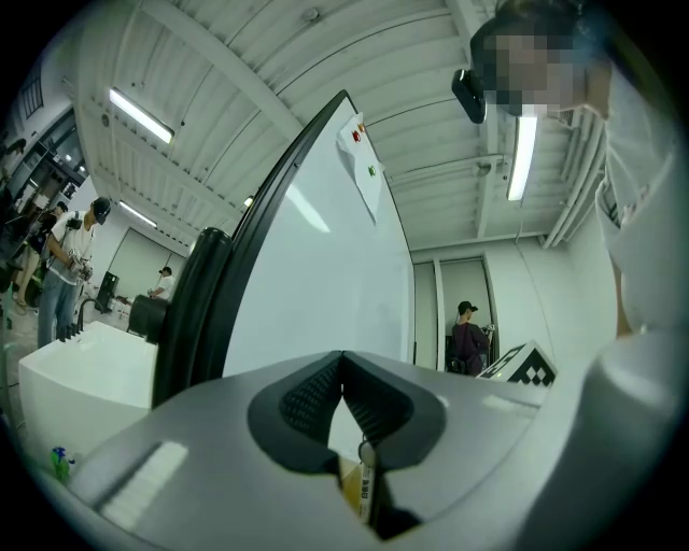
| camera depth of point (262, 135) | 113.8cm. |
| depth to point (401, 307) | 55.0cm. |
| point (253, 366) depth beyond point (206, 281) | 2.6cm. |
